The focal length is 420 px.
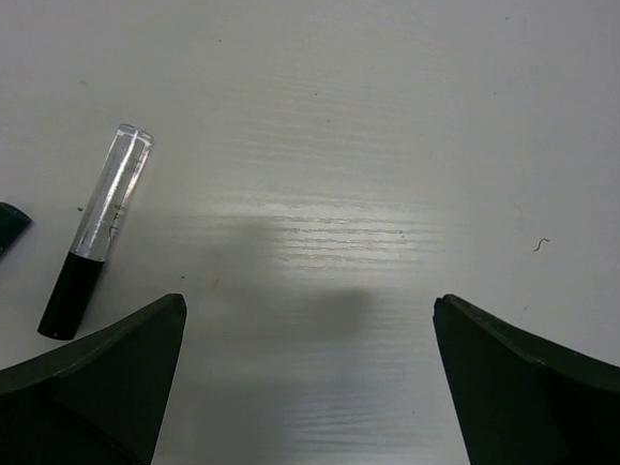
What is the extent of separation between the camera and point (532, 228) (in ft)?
0.68

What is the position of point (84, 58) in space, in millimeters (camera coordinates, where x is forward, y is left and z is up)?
(179, 95, 73)

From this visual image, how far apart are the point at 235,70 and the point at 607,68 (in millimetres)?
193

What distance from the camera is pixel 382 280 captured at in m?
0.20

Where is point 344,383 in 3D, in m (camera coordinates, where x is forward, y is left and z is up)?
(0.190, -0.016, -0.069)

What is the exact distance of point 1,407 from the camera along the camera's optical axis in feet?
0.20

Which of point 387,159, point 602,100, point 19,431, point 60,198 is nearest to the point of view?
point 19,431

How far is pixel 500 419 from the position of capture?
0.10 m

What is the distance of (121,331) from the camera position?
0.345ft

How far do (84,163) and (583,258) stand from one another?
9.50 inches

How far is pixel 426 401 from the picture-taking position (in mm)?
196

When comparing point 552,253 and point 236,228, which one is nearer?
point 236,228

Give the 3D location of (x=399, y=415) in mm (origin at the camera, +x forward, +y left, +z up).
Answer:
(194, -42, -85)

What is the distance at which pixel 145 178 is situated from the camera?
0.18 m

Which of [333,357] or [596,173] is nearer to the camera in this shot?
[333,357]

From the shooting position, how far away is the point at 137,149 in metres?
0.18

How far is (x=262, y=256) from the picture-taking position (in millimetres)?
187

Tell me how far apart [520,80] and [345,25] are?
0.305ft

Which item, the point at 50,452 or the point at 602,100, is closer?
the point at 50,452

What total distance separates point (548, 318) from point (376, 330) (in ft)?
0.30

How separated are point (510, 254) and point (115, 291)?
184mm

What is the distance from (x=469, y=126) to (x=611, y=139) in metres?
0.08

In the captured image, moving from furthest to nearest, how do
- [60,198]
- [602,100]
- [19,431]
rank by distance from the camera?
[602,100]
[60,198]
[19,431]
